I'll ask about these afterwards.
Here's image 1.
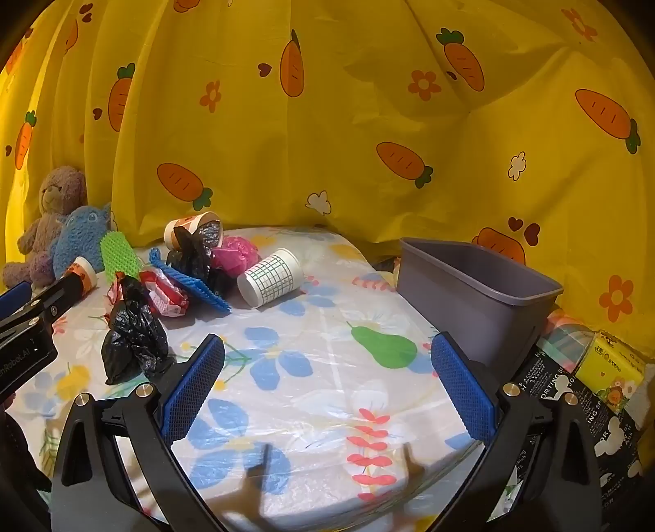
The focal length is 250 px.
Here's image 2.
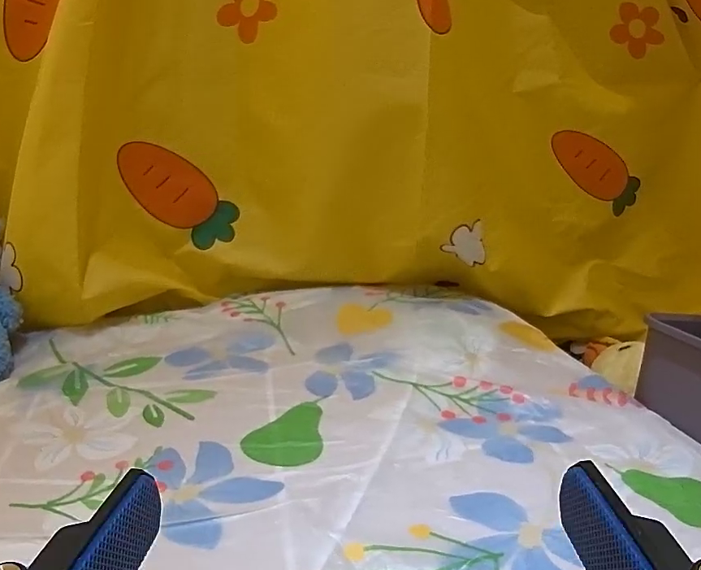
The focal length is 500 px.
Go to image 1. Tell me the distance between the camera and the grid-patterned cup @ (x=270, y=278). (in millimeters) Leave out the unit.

331

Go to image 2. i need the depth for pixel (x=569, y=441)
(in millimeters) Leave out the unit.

344

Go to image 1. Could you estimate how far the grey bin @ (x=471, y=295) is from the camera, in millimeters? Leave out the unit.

247

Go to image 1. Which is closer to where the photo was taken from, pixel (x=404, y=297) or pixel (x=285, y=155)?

pixel (x=404, y=297)

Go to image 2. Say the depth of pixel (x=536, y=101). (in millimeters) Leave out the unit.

603

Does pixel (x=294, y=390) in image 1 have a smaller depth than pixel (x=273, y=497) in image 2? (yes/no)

yes

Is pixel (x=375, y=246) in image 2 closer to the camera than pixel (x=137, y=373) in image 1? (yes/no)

no

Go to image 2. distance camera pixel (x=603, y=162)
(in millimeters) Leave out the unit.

628

